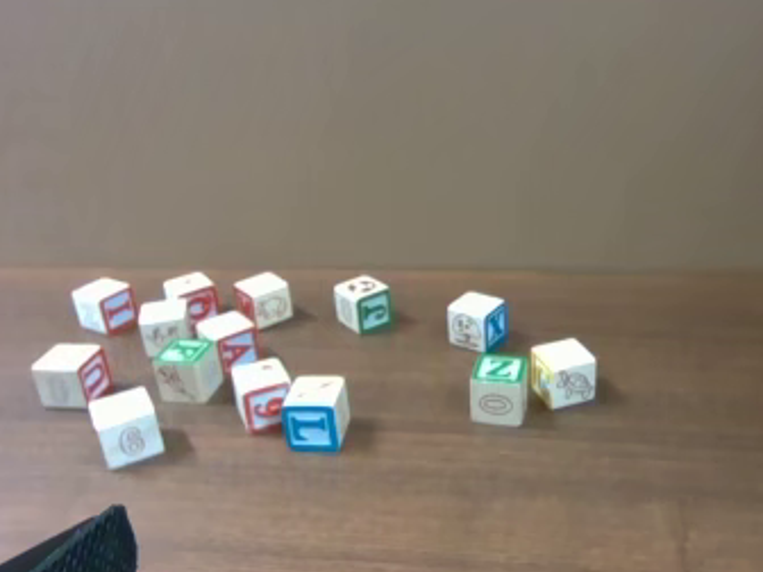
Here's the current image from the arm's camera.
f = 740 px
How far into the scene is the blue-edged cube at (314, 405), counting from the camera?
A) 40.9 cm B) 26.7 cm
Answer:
A) 40.9 cm
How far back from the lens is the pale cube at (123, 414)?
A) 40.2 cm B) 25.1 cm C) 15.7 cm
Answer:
A) 40.2 cm
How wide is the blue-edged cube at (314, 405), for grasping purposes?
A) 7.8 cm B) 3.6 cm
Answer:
B) 3.6 cm
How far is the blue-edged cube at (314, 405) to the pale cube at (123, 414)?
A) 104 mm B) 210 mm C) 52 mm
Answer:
A) 104 mm
